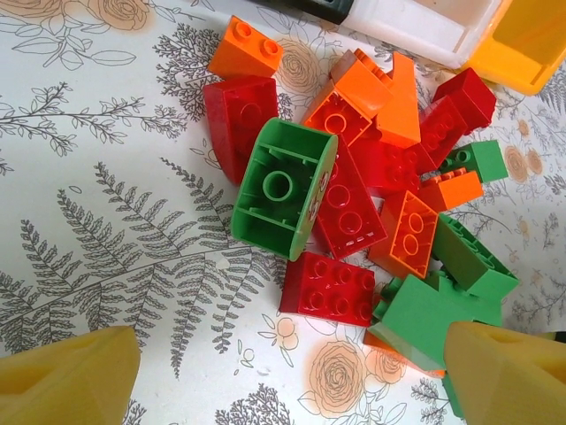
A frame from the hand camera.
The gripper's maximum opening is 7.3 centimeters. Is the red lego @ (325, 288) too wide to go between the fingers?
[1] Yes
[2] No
2

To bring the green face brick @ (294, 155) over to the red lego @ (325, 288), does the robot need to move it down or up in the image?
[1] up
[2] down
2

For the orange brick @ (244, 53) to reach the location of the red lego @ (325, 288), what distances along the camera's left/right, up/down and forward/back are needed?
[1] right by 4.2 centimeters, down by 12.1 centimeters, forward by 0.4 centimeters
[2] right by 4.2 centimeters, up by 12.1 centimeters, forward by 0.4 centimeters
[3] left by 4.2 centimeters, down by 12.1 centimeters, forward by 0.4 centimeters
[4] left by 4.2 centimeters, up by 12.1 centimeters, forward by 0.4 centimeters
1

